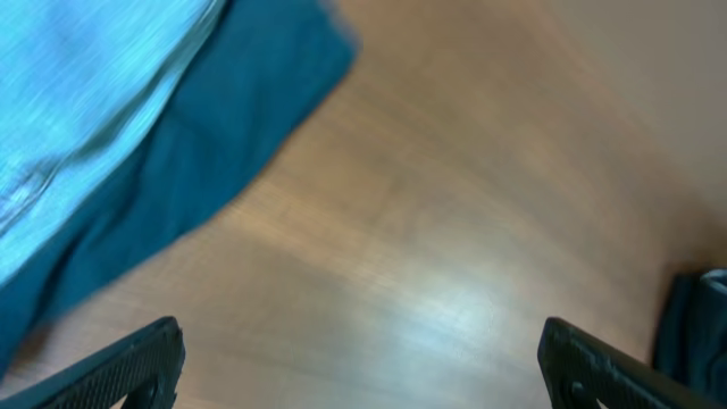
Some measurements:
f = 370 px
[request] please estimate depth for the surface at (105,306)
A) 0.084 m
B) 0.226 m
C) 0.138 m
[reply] B) 0.226 m
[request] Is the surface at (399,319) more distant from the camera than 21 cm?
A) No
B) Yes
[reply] B) Yes
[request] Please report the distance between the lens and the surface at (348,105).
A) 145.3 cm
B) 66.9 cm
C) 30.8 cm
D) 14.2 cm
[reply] C) 30.8 cm
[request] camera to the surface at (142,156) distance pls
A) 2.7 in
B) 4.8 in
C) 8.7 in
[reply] C) 8.7 in
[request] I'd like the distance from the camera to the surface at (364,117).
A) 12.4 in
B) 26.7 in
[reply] A) 12.4 in
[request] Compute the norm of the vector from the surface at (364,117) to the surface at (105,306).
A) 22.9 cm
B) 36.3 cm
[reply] A) 22.9 cm
